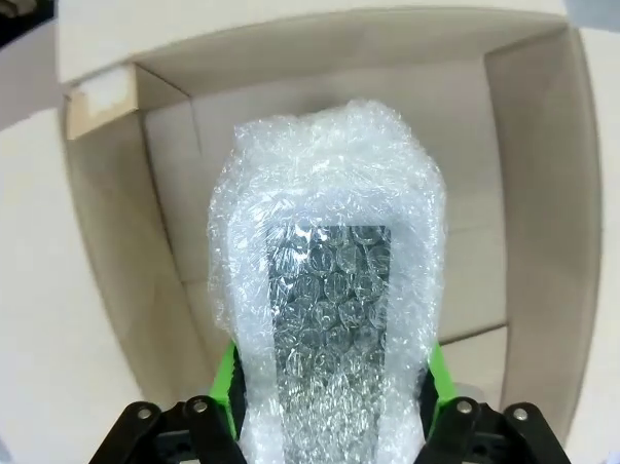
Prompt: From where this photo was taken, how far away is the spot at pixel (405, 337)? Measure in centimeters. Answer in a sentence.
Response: The camera depth at the spot at pixel (405, 337) is 11.4 cm.

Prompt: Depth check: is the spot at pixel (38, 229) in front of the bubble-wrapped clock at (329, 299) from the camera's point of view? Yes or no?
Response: no

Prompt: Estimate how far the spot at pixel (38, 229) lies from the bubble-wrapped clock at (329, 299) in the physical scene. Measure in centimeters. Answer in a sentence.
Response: The distance of the bubble-wrapped clock at (329, 299) from the spot at pixel (38, 229) is about 12.9 cm.

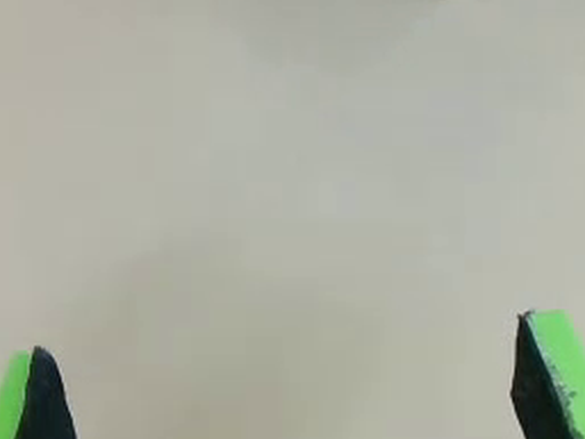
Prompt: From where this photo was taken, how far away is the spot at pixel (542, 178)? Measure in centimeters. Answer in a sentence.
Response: The camera depth at the spot at pixel (542, 178) is 45.6 cm.

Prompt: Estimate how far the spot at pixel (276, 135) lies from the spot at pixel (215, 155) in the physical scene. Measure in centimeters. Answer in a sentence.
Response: The distance of the spot at pixel (215, 155) from the spot at pixel (276, 135) is about 3.4 cm.

